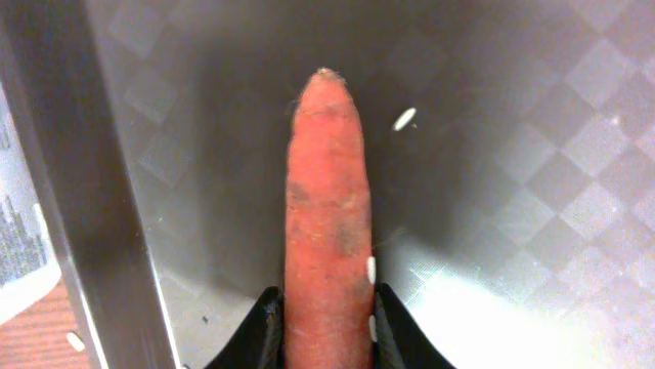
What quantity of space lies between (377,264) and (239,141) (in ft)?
0.170

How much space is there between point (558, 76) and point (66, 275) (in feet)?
0.492

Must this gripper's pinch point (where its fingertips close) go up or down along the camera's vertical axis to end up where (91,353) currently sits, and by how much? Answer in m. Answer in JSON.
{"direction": "down", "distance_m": 0.023}

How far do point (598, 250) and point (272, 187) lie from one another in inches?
3.62

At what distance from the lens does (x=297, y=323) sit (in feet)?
0.253

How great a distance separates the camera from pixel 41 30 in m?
0.084

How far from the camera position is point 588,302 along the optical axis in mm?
95

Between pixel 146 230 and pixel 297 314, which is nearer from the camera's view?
pixel 297 314

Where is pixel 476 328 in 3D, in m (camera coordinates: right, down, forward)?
(0.044, 0.043, 0.099)

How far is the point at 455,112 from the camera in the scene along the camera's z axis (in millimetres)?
85

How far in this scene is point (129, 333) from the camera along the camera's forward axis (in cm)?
10.7

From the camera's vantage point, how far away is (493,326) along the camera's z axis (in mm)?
98

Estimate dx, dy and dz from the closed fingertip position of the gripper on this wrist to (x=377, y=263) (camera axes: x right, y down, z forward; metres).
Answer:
(0.015, -0.011, 0.001)

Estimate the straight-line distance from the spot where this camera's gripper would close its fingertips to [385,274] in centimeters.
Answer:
1.9

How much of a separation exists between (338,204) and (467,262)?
45 millimetres

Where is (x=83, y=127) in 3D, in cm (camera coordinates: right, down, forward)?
(-6.8, -1.6, 9.1)

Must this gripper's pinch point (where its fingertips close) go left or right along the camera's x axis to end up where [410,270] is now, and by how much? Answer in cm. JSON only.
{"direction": "right", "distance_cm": 2.4}

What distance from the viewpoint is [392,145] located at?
8.8cm

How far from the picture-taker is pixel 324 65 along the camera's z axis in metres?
0.084

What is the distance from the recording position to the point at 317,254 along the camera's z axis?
7.6 cm

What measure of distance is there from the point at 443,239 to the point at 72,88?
0.109m

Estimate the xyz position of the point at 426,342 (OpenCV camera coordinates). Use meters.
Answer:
(0.018, 0.030, 0.062)

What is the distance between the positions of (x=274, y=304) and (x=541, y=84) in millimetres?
85
